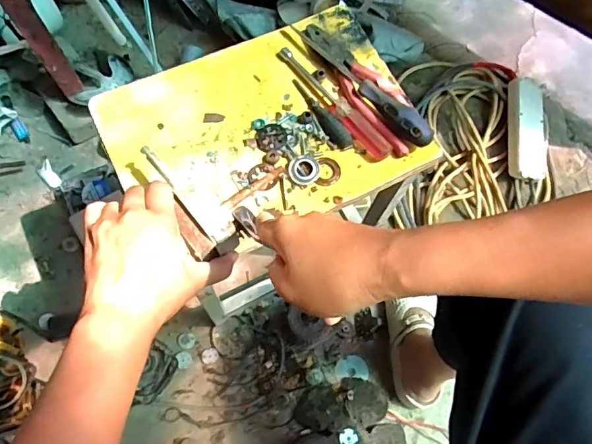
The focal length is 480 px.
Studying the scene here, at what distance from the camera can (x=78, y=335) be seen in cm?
32.9

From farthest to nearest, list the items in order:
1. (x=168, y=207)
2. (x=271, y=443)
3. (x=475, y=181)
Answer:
(x=475, y=181) > (x=271, y=443) > (x=168, y=207)

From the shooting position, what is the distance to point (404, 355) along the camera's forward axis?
824 mm

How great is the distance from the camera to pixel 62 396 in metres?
0.296

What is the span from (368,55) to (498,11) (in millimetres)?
800

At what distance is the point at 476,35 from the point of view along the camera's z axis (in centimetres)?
117.7

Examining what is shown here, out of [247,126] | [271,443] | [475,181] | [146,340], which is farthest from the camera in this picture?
[475,181]

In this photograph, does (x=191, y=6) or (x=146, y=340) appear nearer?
(x=146, y=340)

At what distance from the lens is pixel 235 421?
32.19 inches

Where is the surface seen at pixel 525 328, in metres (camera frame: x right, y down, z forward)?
(0.206, 0.096, 0.432)

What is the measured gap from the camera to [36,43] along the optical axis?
2.643 ft

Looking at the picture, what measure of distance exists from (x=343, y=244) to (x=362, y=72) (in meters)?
0.313

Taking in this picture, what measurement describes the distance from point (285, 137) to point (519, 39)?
2.986 feet

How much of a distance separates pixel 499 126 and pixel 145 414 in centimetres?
90.8

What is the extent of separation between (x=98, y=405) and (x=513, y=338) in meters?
0.351

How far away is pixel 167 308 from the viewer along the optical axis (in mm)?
370

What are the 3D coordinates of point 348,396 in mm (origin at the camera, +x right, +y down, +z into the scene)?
(90, 300, 825)

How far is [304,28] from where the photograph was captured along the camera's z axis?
0.570 m

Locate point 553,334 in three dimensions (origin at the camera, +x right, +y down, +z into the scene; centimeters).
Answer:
(22.2, 9.7, 41.4)

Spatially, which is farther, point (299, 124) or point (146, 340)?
point (299, 124)

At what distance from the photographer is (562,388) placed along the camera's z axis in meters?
0.411

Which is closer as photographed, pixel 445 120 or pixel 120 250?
pixel 120 250

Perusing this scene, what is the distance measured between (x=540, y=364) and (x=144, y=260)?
0.351m
